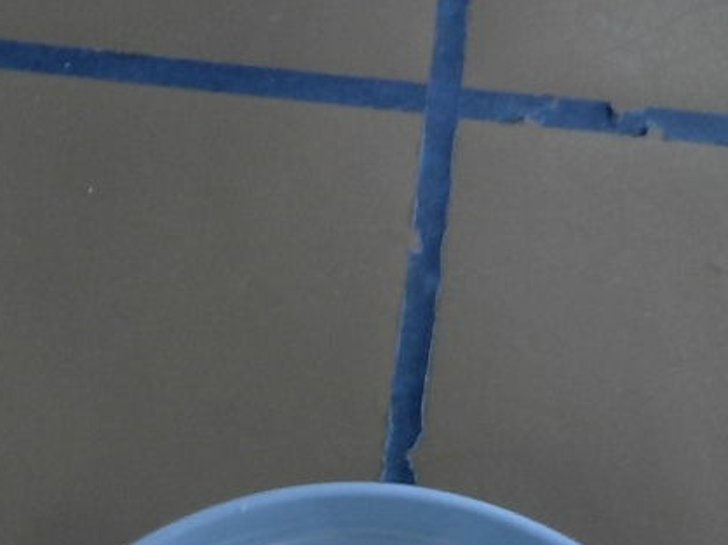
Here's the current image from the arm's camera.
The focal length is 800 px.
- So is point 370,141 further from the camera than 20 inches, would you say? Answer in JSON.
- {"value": false}
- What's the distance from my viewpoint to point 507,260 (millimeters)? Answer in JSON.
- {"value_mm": 225}
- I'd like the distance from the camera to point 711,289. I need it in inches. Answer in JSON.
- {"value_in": 8.7}
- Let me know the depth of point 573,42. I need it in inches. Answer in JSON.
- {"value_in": 9.5}
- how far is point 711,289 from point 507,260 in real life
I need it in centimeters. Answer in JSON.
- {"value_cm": 5.5}
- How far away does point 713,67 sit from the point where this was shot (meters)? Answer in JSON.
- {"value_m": 0.237}
